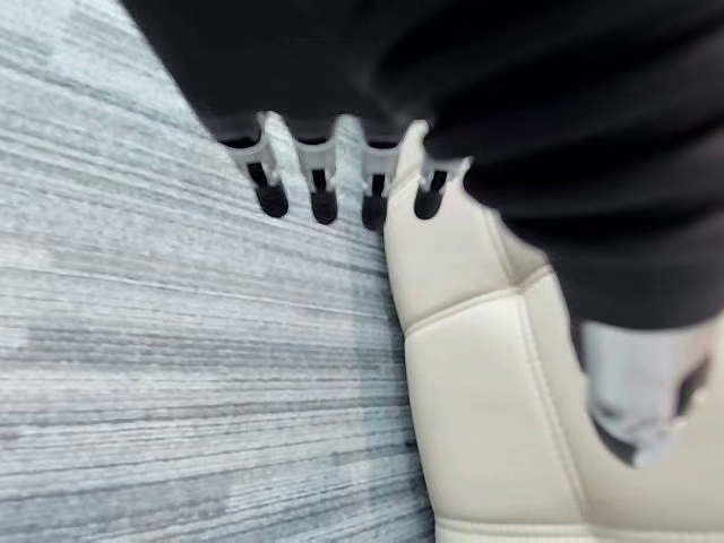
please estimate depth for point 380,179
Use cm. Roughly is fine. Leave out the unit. 17
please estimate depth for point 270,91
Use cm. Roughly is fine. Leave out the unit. 7
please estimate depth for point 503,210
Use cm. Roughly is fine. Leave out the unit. 8
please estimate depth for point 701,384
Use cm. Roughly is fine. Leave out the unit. 12
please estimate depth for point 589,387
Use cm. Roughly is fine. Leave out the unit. 14
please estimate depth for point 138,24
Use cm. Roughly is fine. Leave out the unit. 7
